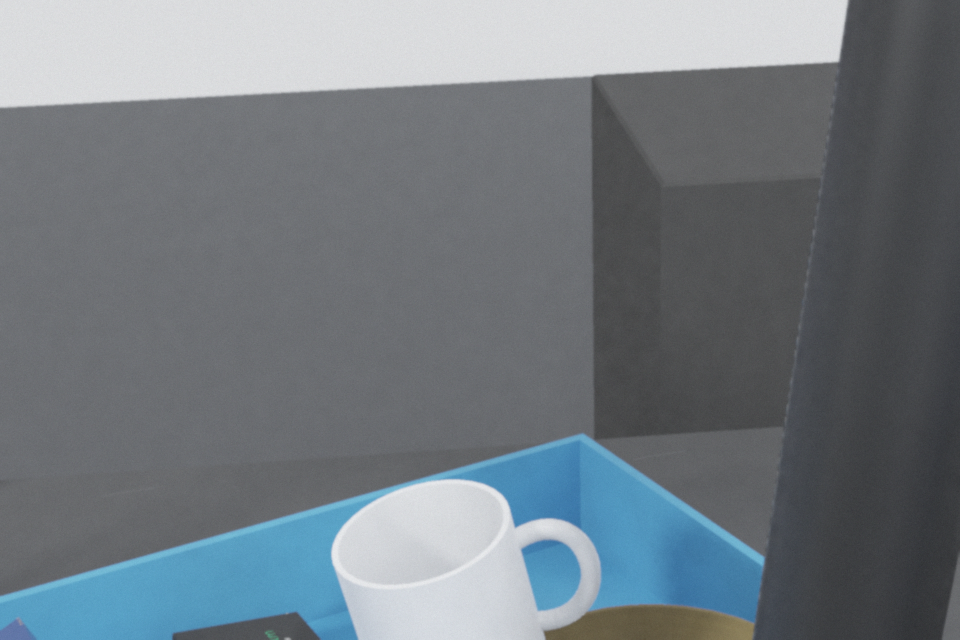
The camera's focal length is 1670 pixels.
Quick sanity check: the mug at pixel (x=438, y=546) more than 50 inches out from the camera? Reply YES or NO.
NO.
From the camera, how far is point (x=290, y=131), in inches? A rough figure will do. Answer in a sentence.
The camera's distance to point (x=290, y=131) comes out to 183 inches.
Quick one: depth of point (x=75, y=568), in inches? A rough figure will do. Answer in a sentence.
The camera sees point (x=75, y=568) at a depth of 43 inches.
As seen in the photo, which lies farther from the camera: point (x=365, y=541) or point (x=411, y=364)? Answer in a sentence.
Comparing point (x=365, y=541) with point (x=411, y=364), the object at greater depth is point (x=411, y=364).
